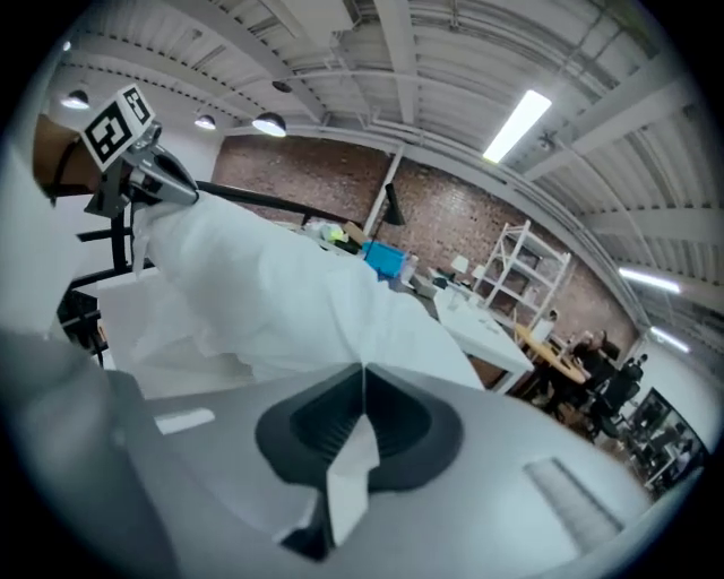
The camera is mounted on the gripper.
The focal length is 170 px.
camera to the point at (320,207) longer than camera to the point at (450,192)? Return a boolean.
True

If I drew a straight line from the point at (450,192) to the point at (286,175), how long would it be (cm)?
335 cm

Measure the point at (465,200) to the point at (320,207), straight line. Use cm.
264 cm

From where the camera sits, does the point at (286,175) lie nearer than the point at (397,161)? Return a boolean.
False

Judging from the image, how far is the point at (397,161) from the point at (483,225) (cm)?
179 cm

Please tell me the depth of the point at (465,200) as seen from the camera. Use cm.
243 cm

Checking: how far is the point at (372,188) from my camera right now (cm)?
282 cm

